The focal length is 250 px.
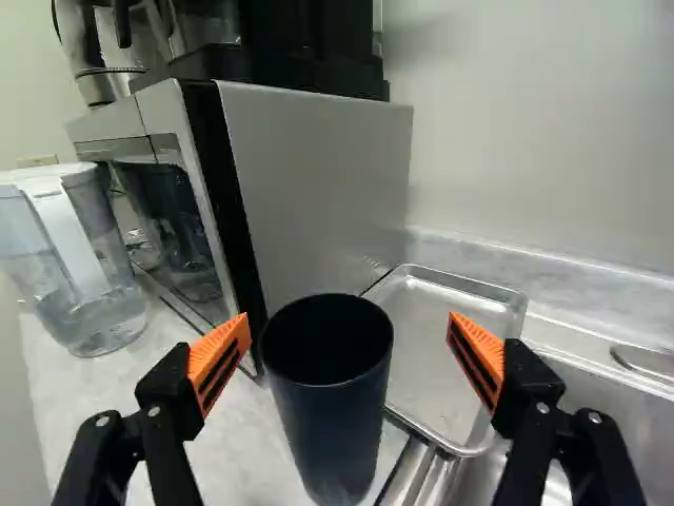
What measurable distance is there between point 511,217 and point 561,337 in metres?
0.21

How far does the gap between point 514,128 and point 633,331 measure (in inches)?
14.57

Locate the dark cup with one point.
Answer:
(332, 422)

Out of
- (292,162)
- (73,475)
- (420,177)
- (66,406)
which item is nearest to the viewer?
(73,475)

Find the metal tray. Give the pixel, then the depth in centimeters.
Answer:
(421,312), 44.8 centimeters

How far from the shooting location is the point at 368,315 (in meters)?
0.20

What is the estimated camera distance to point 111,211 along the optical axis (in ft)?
1.16

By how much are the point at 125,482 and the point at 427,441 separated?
0.25 m

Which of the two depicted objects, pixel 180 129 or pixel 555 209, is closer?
pixel 180 129

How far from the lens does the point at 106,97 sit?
390 mm

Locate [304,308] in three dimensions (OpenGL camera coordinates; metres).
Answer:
(-0.034, -0.036, -0.203)

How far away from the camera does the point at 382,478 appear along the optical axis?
0.753ft

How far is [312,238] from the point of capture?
0.31m

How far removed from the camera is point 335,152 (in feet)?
0.98

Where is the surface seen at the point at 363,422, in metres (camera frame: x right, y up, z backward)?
(0.011, -0.098, -0.156)

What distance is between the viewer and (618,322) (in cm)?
38.8

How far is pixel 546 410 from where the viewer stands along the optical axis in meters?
0.11

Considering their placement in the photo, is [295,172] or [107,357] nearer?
[295,172]

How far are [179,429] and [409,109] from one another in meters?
0.47
